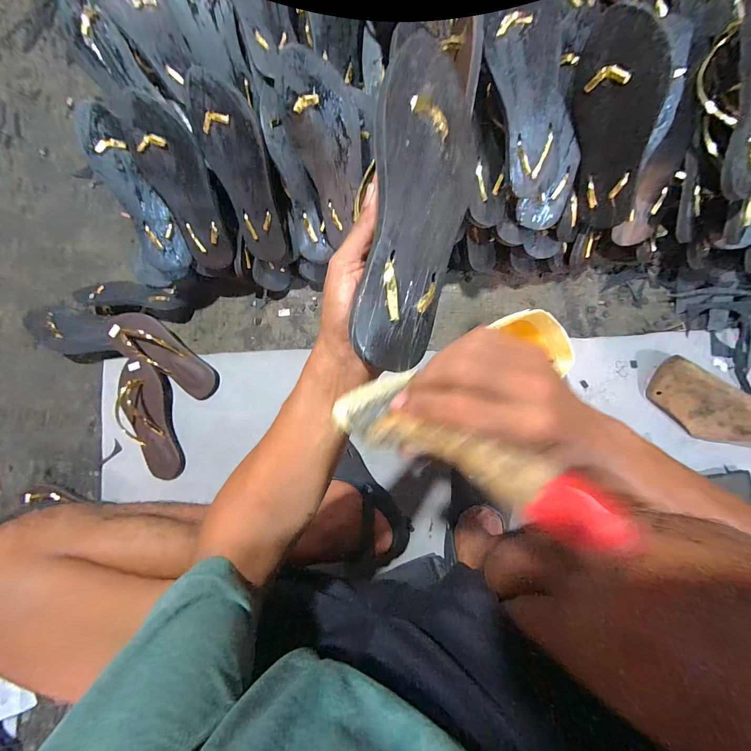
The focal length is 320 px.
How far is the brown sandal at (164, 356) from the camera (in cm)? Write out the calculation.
Edge pixels: (111, 320), (219, 384)
Actual size ≈ 25.4 cm
Size in pixels = √((219 − 111)² + (384 − 320)²) = 126 px
Distance = focal length × actual size ÷ size in pixels = 320 × 25.4 ÷ 126 = 64.5 cm
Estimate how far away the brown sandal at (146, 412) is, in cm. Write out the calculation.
Edge pixels: (138, 361), (161, 480)
Actual size ≈ 23.9 cm
Size in pixels = √((161 − 138)² + (480 − 361)²) = 121 px
Distance = focal length × actual size ÷ size in pixels = 320 × 23.9 ÷ 121 = 63.2 cm
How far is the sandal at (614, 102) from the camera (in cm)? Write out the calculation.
Edge pixels: (644, 10), (579, 220)
Actual size ≈ 27.8 cm
Size in pixels = √((644 − 579)² + (220 − 10)²) = 220 px
Distance = focal length × actual size ÷ size in pixels = 320 × 27.8 ÷ 220 = 40.4 cm
